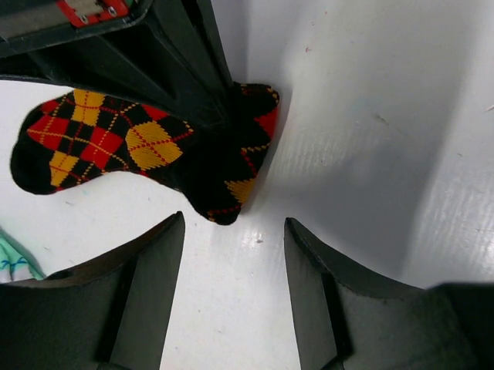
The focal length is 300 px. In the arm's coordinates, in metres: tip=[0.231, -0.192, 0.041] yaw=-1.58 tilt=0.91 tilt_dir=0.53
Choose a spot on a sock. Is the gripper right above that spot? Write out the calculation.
Sock: pixel (82, 135)
Where the gripper would land: (266, 211)
Error right in the image ≈ -0.170 m
Error up in the image ≈ 0.045 m
Image right, in the arm's axes = (cos(yaw), sin(yaw)) = (cos(-1.58), sin(-1.58)) = (-0.009, -1.000)
Image up, in the arm's axes = (-sin(yaw), cos(yaw)) = (1.000, -0.009)
Move = error right * image right + error up * image up = -0.170 * (-0.009, -1.000) + 0.045 * (1.000, -0.009) = (0.047, 0.170) m
Goal = tip + move = (0.231, -0.192) + (0.047, 0.170) = (0.278, -0.022) m
Distance to move = sqrt(0.047^2 + 0.170^2) = 0.176 m
Lined up (within 0.02 m)? 0.176 >= 0.02, so no
